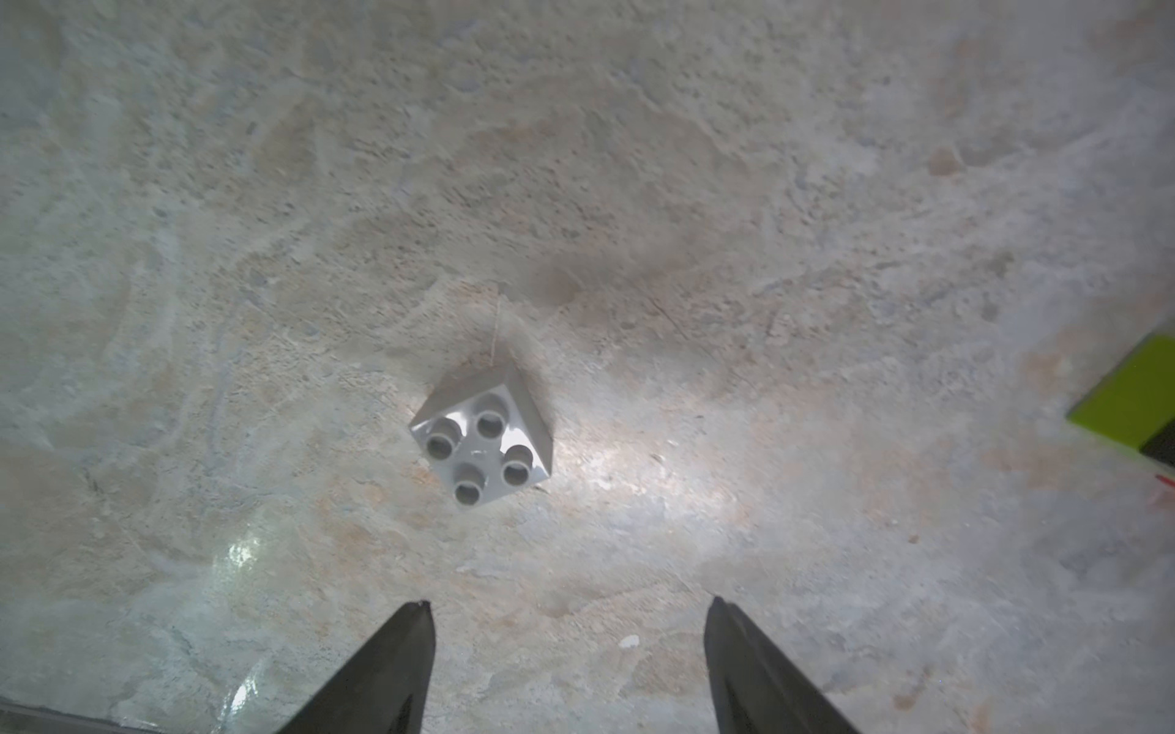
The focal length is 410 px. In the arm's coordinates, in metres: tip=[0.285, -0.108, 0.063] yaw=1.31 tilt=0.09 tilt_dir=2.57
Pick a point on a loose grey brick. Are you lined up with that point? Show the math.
Loose grey brick: at (486, 444)
Spot straight below the gripper: (567, 482)
Gap right in the picture: about -0.022 m
Gap up in the picture: about 0.025 m
Picture right, in the arm's axes = (cos(yaw), sin(yaw)) = (cos(1.31), sin(1.31)) = (0.258, 0.966)
Picture up, in the arm's axes = (-sin(yaw), cos(yaw)) = (-0.966, 0.258)
Move = gap right * picture right + gap up * picture up = -0.022 * (0.258, 0.966) + 0.025 * (-0.966, 0.258) = (-0.030, -0.015) m
New position = tip + move = (0.285, -0.108) + (-0.030, -0.015) = (0.255, -0.123) m
Distance to move = sqrt((-0.030)^2 + (-0.015)^2) = 0.034 m
Lined up (within 0.02 m)? 0.034 >= 0.02, so no
